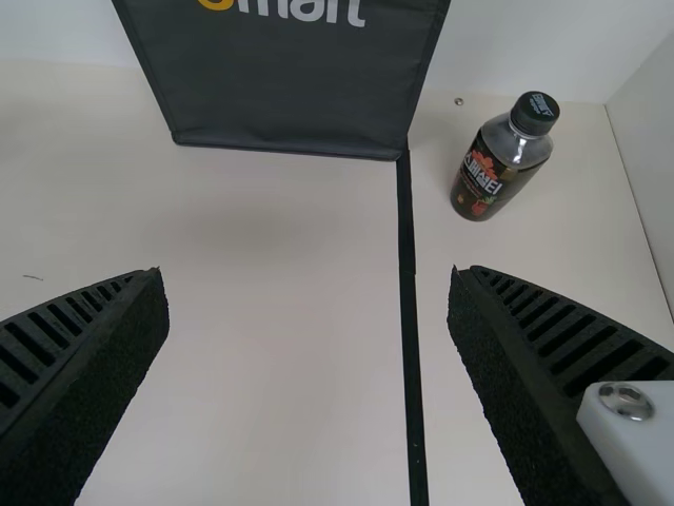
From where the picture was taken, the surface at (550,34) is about 510 millimetres away.
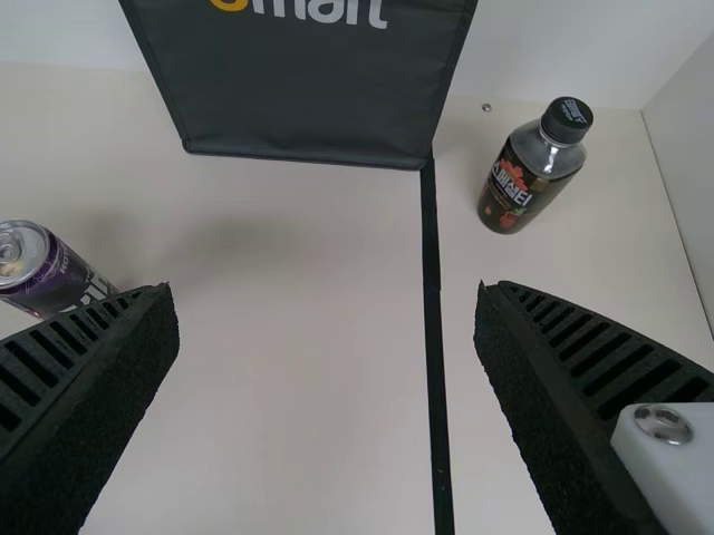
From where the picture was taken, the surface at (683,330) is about 472 millimetres away.
